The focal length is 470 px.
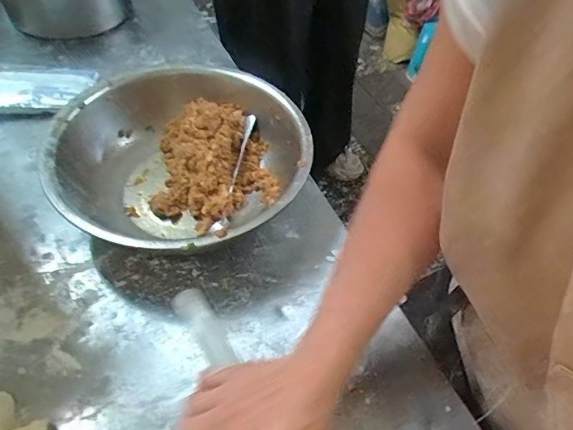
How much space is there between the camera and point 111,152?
0.583 metres

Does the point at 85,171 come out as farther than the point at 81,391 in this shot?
Yes

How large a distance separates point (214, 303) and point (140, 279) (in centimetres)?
8.4

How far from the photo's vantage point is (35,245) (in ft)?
1.708

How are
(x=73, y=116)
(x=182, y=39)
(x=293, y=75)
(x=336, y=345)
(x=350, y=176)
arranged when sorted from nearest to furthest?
(x=336, y=345)
(x=73, y=116)
(x=182, y=39)
(x=293, y=75)
(x=350, y=176)

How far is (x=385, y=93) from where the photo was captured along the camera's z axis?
229.9 cm

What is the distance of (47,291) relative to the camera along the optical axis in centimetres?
48.4

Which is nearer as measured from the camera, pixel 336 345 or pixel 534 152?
pixel 534 152

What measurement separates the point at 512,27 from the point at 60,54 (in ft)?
2.366

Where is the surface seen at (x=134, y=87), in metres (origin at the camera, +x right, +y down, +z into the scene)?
(-0.184, -0.155, 0.580)

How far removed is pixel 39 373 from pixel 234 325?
6.98 inches

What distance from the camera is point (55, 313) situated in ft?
1.540

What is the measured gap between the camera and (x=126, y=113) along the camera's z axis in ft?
1.934

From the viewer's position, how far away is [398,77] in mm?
2286

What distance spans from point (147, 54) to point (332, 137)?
81.8cm

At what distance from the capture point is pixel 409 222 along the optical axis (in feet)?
1.108

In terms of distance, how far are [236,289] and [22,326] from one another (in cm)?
20.3

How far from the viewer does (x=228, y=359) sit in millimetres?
448

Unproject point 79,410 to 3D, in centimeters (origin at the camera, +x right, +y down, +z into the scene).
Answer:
(-18.0, 17.0, 41.8)

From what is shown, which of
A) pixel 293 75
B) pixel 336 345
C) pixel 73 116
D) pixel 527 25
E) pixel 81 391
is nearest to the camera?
pixel 527 25

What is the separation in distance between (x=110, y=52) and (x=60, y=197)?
1.299ft

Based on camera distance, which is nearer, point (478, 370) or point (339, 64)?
point (478, 370)

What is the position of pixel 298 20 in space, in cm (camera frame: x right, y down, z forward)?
(2.7, -42.2, 101.6)
